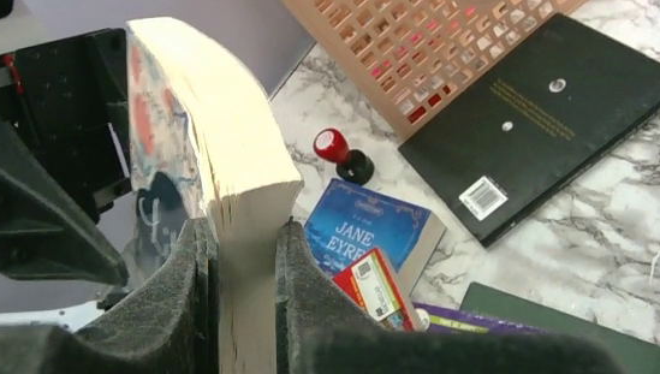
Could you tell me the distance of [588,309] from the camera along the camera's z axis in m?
0.433

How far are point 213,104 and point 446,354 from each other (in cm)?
11.6

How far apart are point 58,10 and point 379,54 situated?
0.411 m

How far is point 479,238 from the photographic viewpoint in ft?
1.609

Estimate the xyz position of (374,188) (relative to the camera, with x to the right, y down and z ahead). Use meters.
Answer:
(0.048, 0.001, 0.604)

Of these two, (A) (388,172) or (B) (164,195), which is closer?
(B) (164,195)

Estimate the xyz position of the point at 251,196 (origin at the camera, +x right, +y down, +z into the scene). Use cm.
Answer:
(-1.9, 0.2, 12.5)

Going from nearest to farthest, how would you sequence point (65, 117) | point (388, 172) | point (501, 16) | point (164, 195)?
1. point (164, 195)
2. point (65, 117)
3. point (501, 16)
4. point (388, 172)

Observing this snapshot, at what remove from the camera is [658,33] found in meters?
0.510

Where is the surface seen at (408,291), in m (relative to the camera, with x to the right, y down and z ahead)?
(0.073, 0.100, 0.516)

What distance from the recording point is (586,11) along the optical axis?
0.563m

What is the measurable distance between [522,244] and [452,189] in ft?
0.268

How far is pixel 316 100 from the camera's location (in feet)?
2.407

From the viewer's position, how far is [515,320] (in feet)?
1.450

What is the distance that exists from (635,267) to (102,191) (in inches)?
15.54

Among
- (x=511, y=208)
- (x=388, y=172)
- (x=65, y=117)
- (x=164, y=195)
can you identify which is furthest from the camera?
(x=388, y=172)

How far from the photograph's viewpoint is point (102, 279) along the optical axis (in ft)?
0.695

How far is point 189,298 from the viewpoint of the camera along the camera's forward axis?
88 mm

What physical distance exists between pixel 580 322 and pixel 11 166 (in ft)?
1.312

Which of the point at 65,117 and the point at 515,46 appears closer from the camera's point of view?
the point at 65,117

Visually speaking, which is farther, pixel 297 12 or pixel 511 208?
pixel 511 208

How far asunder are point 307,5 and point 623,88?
28.7 cm

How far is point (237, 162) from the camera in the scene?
12.8cm
